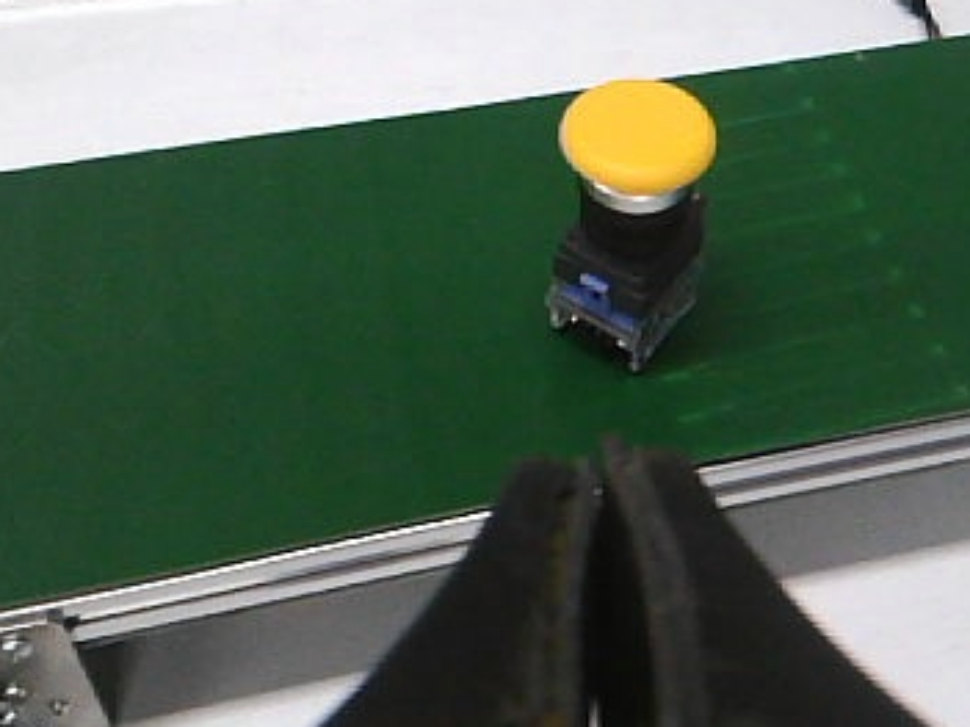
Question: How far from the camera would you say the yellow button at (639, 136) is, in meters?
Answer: It's about 0.317 m away.

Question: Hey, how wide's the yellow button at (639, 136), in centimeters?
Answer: Looks like 3.6 cm.

